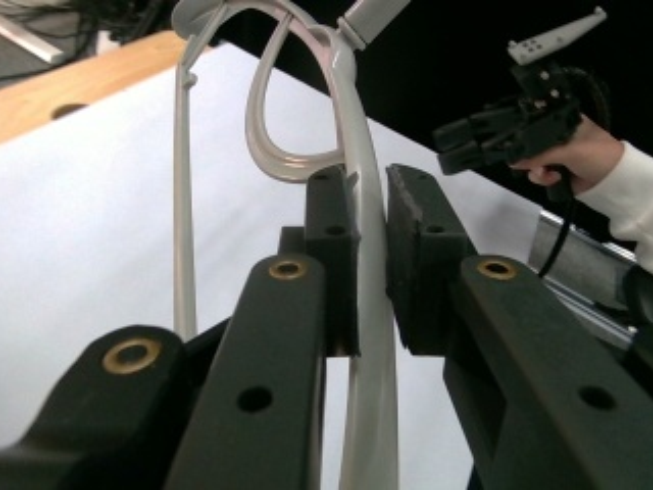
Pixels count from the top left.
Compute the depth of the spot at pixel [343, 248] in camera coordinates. Approx. 8.4 centimeters
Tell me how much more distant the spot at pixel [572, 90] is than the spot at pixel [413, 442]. Approx. 7.0 centimeters
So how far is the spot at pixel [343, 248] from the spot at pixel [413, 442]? Approx. 28.9 centimeters
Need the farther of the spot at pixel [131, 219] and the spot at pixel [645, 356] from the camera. The spot at pixel [131, 219]
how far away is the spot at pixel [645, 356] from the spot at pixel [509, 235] Approx. 48.2 centimeters
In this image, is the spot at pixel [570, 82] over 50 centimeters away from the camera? Nope
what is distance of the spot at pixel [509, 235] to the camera Approx. 51.1 centimeters
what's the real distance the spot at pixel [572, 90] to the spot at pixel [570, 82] Approx. 0.8 centimeters
